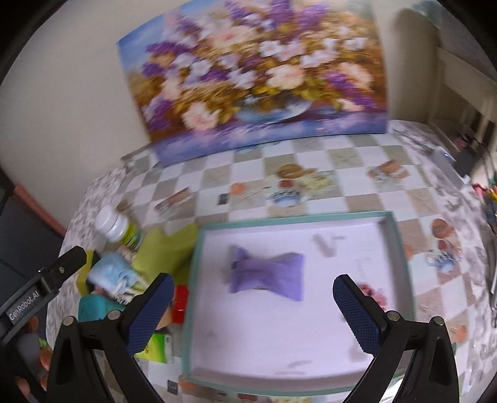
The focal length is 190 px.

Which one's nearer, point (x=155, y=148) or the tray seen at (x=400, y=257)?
the tray seen at (x=400, y=257)

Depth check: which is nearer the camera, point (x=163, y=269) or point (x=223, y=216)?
point (x=163, y=269)

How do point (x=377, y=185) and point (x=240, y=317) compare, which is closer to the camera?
point (x=240, y=317)

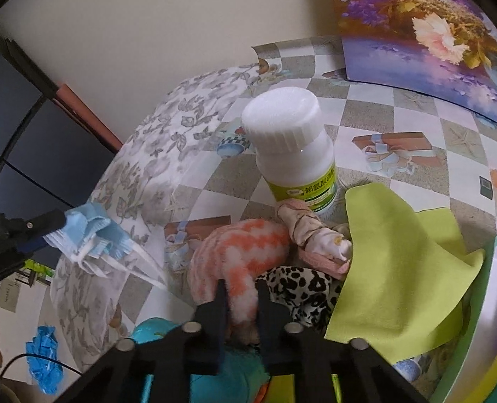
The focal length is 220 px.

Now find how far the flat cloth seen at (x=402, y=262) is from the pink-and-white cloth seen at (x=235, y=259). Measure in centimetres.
10.5 centimetres

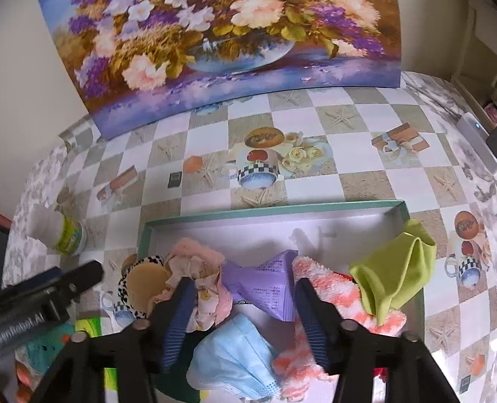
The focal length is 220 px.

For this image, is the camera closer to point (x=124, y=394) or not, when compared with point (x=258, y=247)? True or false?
true

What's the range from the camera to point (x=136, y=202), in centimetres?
29.5 centimetres

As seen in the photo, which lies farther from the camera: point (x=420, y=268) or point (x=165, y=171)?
point (x=165, y=171)

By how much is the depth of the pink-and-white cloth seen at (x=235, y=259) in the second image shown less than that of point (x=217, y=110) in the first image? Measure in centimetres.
23.7 centimetres

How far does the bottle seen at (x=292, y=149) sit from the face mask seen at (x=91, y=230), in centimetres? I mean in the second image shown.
15.8 centimetres

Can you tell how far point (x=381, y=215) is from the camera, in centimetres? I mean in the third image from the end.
23.5 centimetres

